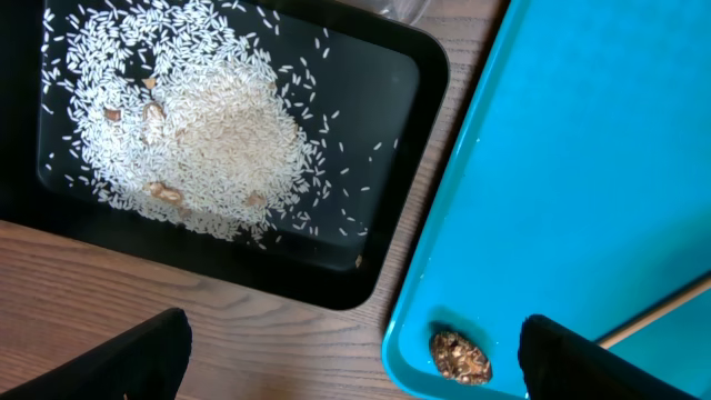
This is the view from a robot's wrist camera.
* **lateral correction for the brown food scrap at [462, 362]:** right
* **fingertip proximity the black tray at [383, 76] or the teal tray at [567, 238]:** the black tray
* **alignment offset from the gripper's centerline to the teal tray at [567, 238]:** 16 centimetres right; 7 centimetres down
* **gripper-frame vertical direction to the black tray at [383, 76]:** up
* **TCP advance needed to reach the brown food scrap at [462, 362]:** 12 centimetres
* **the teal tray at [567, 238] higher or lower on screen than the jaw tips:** higher
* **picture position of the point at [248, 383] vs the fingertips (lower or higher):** lower
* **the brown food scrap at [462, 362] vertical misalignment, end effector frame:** 16 centimetres down
